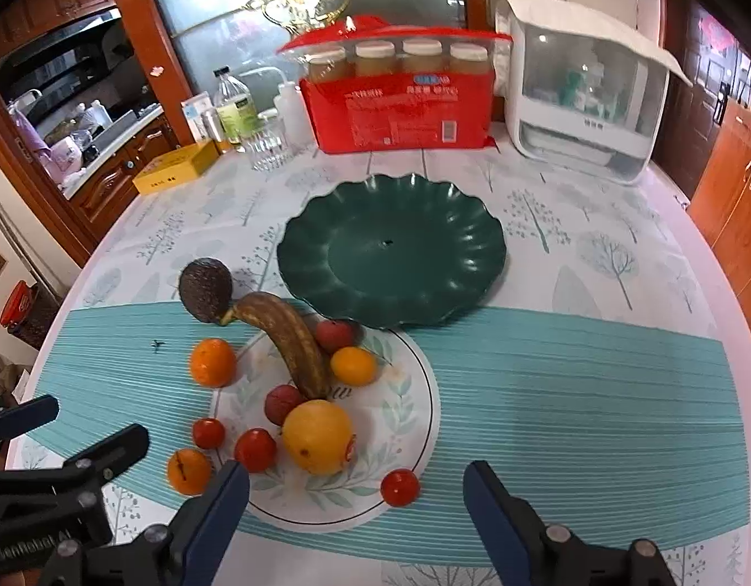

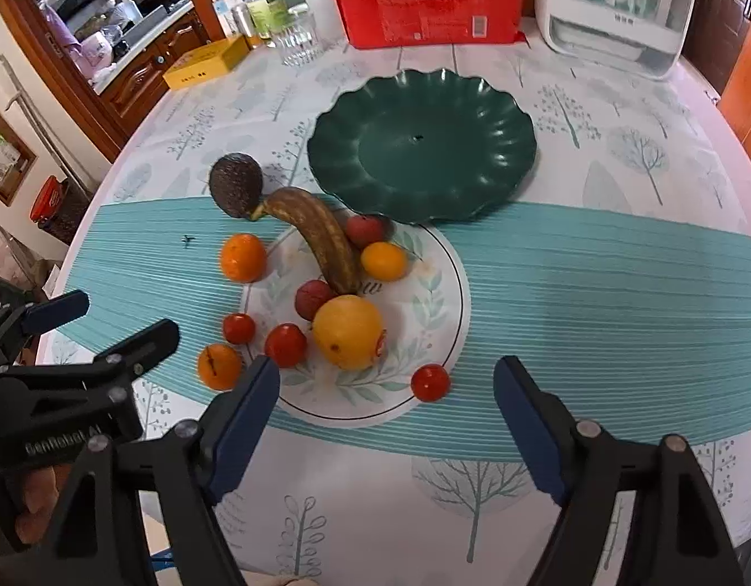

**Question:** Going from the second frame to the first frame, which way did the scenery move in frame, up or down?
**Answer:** down

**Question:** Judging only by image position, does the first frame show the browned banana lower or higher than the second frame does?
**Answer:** lower

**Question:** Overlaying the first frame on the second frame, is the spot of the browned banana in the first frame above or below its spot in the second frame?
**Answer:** below

